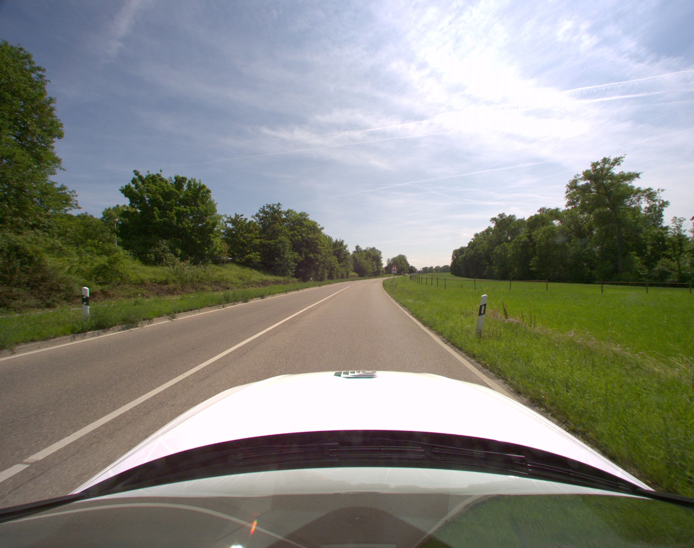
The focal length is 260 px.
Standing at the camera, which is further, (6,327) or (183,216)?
(183,216)

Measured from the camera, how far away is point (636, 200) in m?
69.6

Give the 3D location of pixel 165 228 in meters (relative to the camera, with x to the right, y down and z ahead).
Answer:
(-15.62, -3.61, 21.75)

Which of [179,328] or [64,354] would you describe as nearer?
[64,354]

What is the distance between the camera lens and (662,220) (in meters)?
69.0

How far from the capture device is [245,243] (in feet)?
114

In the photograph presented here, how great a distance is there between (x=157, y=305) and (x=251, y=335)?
526cm

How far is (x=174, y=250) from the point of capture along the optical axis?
21849 millimetres

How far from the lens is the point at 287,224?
44426mm

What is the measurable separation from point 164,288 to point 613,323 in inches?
830

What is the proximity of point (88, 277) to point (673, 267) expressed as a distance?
92049mm

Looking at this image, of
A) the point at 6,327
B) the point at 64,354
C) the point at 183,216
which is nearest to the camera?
the point at 64,354

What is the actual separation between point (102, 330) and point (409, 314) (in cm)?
901

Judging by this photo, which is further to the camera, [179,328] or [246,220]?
[246,220]

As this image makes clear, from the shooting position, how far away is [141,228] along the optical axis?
21787mm

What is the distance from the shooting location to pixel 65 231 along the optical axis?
18708 mm

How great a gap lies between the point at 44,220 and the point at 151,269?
6.81 meters

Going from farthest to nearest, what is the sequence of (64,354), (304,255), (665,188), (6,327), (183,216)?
(665,188), (304,255), (183,216), (6,327), (64,354)

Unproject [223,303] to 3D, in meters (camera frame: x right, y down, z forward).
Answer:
(-5.99, 1.43, 12.08)

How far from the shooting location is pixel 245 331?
6811mm

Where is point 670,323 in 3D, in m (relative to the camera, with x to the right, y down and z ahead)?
(11.20, 1.76, 9.14)

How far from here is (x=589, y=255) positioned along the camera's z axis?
71.9 m

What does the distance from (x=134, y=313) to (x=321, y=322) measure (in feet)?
17.7
